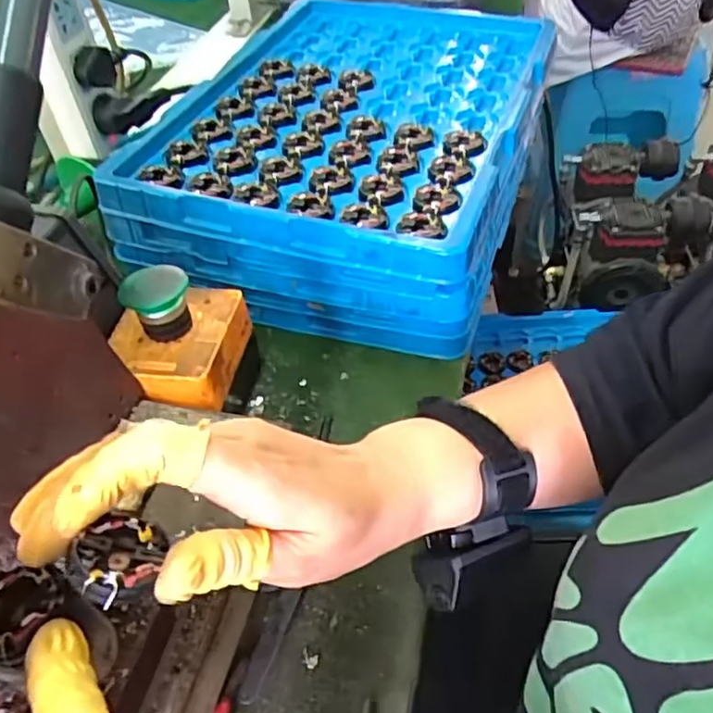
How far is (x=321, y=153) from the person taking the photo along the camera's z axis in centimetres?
48.2

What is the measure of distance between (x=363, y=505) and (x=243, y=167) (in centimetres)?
30.4

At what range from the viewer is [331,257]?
40.8 cm

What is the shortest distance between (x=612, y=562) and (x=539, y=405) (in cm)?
10.7

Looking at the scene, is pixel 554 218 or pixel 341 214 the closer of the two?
pixel 341 214

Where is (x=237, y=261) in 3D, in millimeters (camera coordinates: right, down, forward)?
(-82, -66, 441)

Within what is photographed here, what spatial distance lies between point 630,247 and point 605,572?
2.332 ft

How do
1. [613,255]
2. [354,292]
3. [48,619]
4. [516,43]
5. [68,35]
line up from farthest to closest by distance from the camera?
[613,255]
[516,43]
[68,35]
[354,292]
[48,619]

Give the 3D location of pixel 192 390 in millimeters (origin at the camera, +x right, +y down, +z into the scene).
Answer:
(-94, 19, 368)

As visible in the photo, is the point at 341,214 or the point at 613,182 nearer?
the point at 341,214

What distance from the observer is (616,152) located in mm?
962

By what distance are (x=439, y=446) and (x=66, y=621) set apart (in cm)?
16.7

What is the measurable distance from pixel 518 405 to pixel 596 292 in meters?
0.64

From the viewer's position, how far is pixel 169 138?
0.49 m

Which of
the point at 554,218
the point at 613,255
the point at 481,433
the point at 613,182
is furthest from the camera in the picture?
the point at 554,218

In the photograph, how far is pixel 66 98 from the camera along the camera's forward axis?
551mm

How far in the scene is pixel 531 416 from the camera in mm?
335

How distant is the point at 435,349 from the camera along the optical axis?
0.44 m

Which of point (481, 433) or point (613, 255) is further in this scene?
point (613, 255)

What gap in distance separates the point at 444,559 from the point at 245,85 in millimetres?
444

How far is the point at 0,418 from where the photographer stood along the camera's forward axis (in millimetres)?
288

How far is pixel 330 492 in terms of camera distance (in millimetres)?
248

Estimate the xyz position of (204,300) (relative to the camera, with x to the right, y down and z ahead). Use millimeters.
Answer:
(-96, -36, 405)
